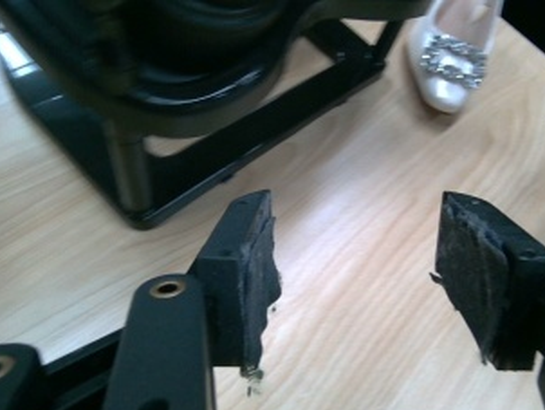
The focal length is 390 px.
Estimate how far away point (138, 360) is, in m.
0.057
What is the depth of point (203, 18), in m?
0.145
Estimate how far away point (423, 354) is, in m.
0.250
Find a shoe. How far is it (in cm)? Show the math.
Pixel: (441, 69)
Opposite edges: (409, 41), (486, 59)
Span in pixels = sqrt((486 - 409)^2 + (59 - 41)^2) = 79 px
Actual span: about 7.2 cm
Depth = focal length * actual span / span in pixels = 390 * 7.2 / 79 = 35.5 cm
